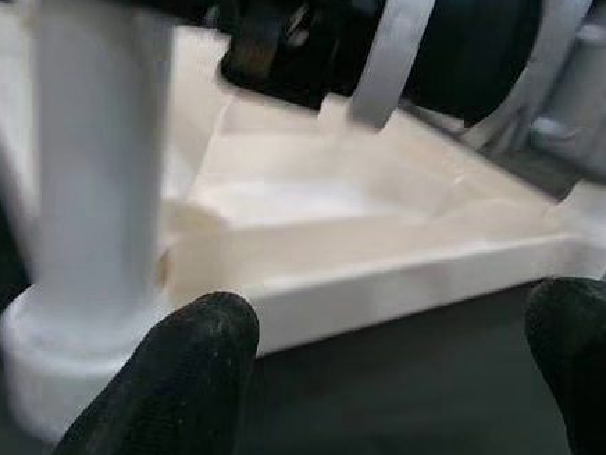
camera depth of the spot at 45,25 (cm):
16
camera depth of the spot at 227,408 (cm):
9
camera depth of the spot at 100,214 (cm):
18
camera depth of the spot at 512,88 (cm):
12
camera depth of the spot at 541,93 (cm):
13
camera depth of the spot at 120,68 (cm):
16
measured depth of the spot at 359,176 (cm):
44
